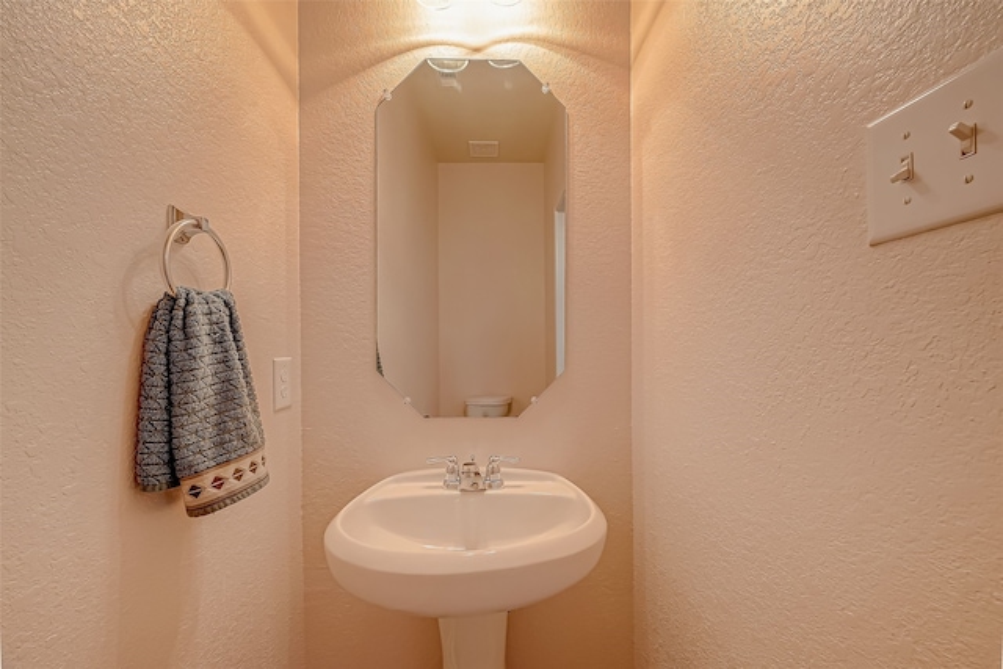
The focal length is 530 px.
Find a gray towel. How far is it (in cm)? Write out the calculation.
Position in the image: (199, 405)
Opposite edges: (188, 289), (207, 513)
Apparent span = √((207 − 188)² + (513 − 289)²) = 225 px
True span ≈ 34.3 cm
Depth = focal length × true span / apparent span = 530 × 34.3 / 225 = 80.8 cm
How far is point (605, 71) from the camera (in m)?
1.269
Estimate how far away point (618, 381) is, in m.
1.267
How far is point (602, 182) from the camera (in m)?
1.267
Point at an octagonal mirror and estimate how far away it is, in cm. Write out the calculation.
Position in the image: (470, 237)
Opposite edges: (470, 61), (470, 412)
Apparent span = 412 − 61 = 351 px
True span ≈ 85.0 cm
Depth = focal length × true span / apparent span = 530 × 85.0 / 351 = 128.3 cm
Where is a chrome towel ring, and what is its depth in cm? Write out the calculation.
Position in the image: (182, 238)
Opposite edges: (163, 246), (224, 248)
Apparent span = √((224 − 163)² + (248 − 246)²) = 61 px
True span ≈ 9.7 cm
Depth = focal length × true span / apparent span = 530 × 9.7 / 61 = 84.3 cm
